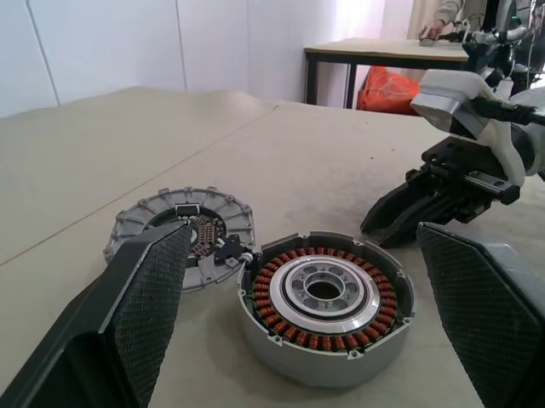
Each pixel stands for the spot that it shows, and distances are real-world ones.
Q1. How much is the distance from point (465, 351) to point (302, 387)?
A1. approx. 3.5 in

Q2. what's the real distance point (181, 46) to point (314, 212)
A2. approx. 27.0 in

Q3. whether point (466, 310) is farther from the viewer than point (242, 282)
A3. no

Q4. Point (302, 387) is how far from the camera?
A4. approx. 5.7 in

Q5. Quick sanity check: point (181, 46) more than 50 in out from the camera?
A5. no

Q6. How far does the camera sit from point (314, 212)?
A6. approx. 11.0 in

